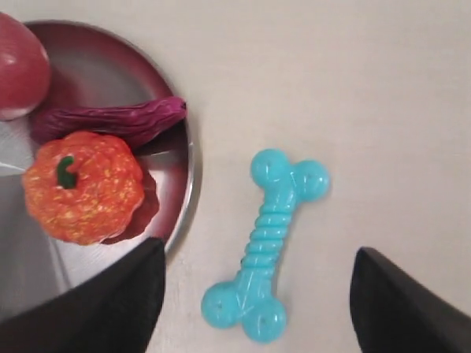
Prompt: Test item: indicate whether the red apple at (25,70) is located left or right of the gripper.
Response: Left

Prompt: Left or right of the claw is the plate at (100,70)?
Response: Left

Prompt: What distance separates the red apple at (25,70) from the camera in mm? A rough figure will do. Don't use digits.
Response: Two hundred seventy-seven millimetres

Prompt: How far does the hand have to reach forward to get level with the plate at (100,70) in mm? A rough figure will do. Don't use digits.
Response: Two hundred thirty-two millimetres

